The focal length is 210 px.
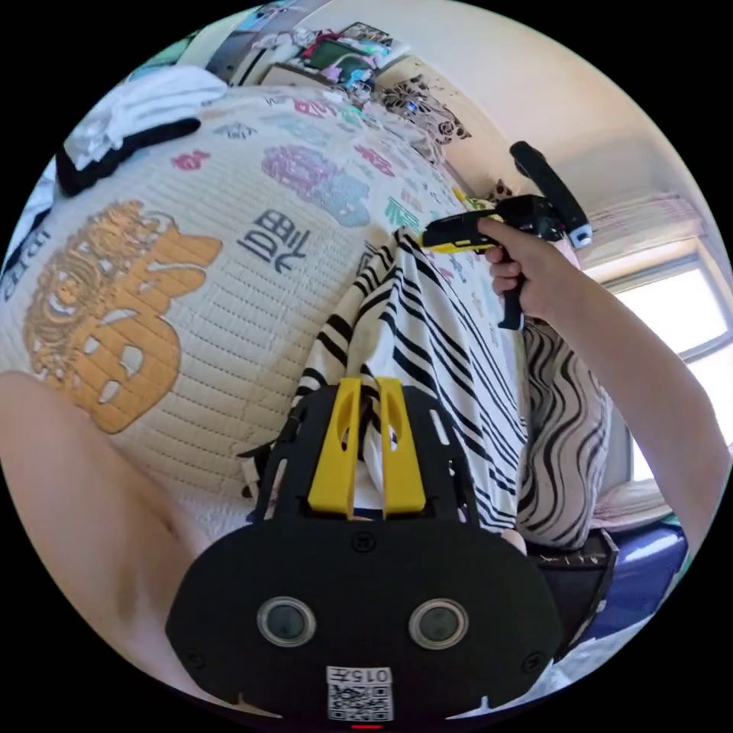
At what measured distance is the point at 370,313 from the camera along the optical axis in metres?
0.239

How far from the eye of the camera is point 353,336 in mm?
230

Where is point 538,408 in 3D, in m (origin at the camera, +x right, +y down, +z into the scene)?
(0.921, 0.192, 0.954)

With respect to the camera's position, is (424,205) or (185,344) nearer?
(185,344)

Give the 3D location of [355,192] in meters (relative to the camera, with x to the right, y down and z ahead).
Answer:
(-0.029, -0.356, 0.333)

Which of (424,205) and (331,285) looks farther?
(424,205)

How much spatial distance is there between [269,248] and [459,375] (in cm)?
33.5

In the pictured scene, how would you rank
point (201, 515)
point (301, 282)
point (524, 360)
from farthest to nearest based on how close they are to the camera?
point (524, 360)
point (301, 282)
point (201, 515)

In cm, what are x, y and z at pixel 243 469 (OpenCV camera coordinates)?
(-10.9, 8.2, 15.5)

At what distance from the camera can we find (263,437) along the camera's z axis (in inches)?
6.78

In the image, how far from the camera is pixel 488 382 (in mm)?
505

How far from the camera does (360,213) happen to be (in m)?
0.322

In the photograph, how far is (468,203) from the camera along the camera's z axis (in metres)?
1.079

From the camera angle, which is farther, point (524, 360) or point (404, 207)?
point (524, 360)

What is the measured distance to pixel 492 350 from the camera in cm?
57.9

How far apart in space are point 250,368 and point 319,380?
2.58 inches

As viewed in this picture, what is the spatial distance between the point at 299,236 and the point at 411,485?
289 millimetres

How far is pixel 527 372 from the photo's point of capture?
3.512ft

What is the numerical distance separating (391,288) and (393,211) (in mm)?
302

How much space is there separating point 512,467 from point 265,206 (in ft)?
2.563

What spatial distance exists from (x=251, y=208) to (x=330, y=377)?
0.770 ft

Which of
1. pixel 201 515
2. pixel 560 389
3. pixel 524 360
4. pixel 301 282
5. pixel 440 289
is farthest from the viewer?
pixel 524 360

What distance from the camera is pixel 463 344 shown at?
1.161ft
